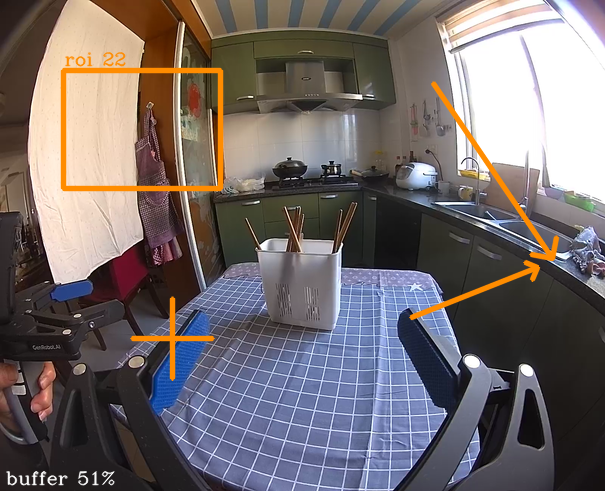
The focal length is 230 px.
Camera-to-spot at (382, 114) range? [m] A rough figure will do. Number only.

2.2

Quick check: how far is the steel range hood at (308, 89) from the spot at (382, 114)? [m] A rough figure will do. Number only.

0.9

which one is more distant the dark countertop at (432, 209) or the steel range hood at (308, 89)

steel range hood

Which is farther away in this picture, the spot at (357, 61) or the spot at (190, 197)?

spot at (357, 61)

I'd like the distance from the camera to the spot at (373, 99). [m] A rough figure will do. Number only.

1.8

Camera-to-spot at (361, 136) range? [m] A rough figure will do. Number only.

2.3

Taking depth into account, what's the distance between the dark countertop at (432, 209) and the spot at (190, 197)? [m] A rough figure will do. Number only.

1.4

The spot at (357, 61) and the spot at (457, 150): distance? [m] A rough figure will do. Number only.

1.3

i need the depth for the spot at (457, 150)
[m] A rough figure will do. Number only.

1.3

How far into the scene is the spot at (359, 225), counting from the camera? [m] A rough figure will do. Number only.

2.1

